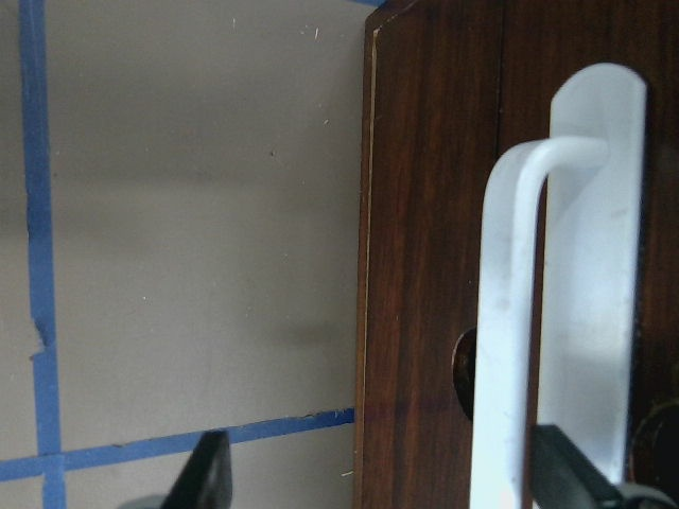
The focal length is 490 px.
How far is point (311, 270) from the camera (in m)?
0.279
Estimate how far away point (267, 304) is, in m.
0.270
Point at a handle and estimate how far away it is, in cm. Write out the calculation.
Location: (590, 154)
Edge pixels: (480, 283), (633, 291)
Size in the image = sqrt((633 - 480)^2 + (291 - 283)^2) = 153 px
Actual size ≈ 3.9 cm
Distance from the camera = focal length * actual size / size in the image = 490 * 3.9 / 153 = 12.5 cm
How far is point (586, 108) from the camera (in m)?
0.134
